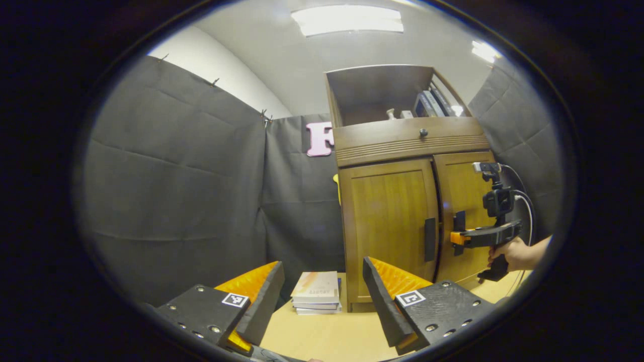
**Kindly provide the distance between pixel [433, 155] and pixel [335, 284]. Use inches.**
27.4 inches or so.

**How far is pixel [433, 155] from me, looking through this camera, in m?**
Around 0.422 metres.

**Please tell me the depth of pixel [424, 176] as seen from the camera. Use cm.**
Depth: 42.1 centimetres.

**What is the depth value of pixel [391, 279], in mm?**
It's about 96 millimetres away.

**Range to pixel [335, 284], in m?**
Estimated at 0.580 metres.

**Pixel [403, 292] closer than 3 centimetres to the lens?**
No

